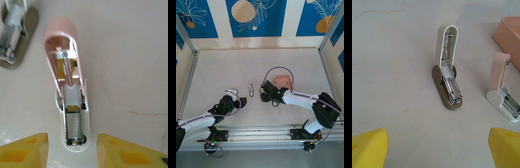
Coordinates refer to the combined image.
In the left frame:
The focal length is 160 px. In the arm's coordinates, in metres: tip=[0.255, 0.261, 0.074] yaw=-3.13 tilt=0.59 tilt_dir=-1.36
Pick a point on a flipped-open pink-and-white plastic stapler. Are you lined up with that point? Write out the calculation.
Flipped-open pink-and-white plastic stapler: pixel (73, 121)
Going straight down, the gripper lands at: (79, 128)
Error right in the image ~ -0.004 m
Error up in the image ~ 0.007 m
Image right, in the arm's axes = (cos(yaw), sin(yaw)) = (cos(-3.13), sin(-3.13)) = (-1.000, -0.012)
Image up, in the arm's axes = (-sin(yaw), cos(yaw)) = (0.012, -1.000)
Move = error right * image right + error up * image up = -0.004 * (-1.000, -0.012) + 0.007 * (0.012, -1.000) = (0.004, -0.007) m
Goal = tip + move = (0.255, 0.261) + (0.004, -0.007) = (0.259, 0.254) m
Length of the move = sqrt(0.004**2 + (-0.007)**2) = 0.008 m
Lined up (within 0.02 m)? 0.008 < 0.02, so yes
